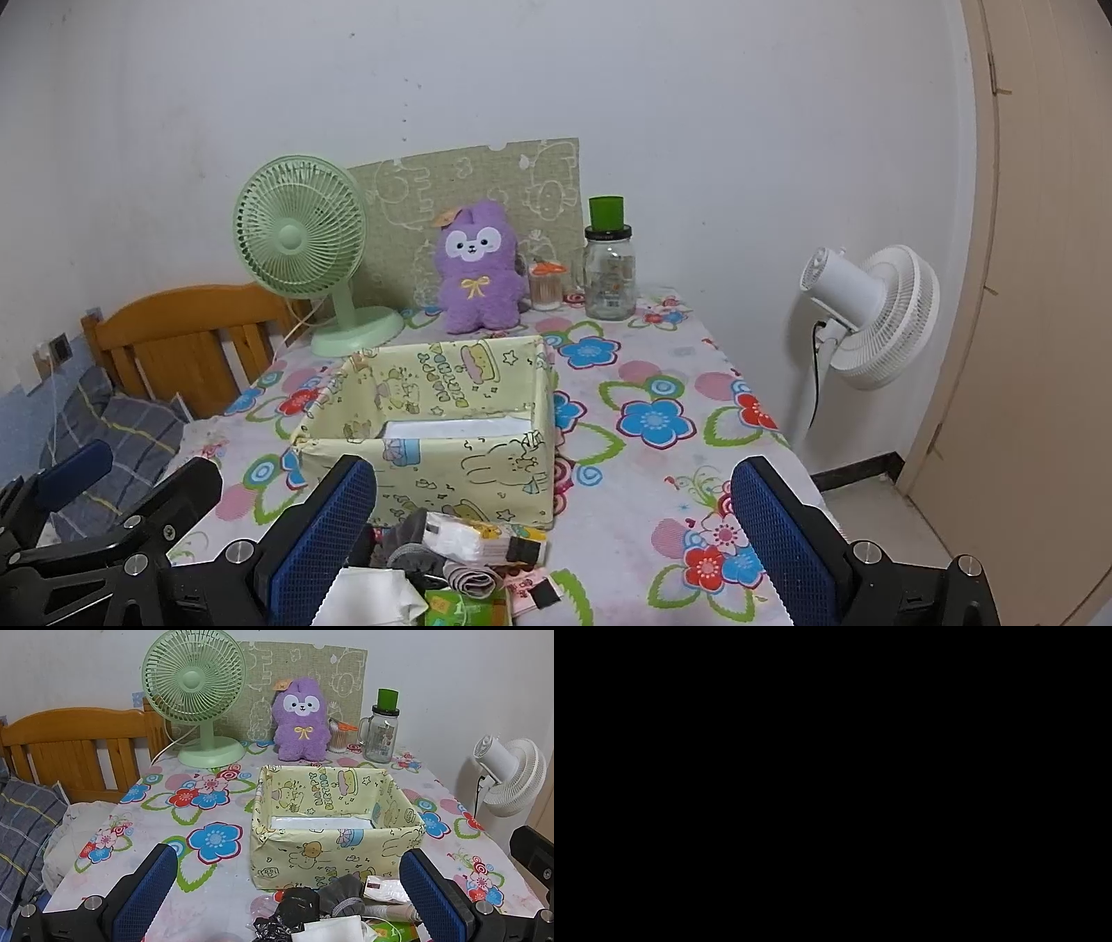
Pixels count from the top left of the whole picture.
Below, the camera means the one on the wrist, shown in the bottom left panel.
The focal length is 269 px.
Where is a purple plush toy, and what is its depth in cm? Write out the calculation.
Location: (300, 720)
Edge pixels: (274, 721), (328, 718)
Size in pixels = sqrt((328 - 274)^2 + (721 - 718)^2) = 54 px
Physical size: about 13.6 cm
Depth = focal length * physical size / size in pixels = 269 * 13.6 / 54 = 67.7 cm
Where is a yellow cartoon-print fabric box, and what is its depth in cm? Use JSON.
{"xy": [337, 819], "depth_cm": 42.3}
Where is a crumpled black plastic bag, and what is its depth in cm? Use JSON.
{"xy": [274, 938], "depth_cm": 20.1}
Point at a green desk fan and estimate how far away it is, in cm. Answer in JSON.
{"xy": [195, 692], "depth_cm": 48.8}
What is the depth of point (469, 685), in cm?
72.2
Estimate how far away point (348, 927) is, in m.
0.21
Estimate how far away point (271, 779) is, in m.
0.40
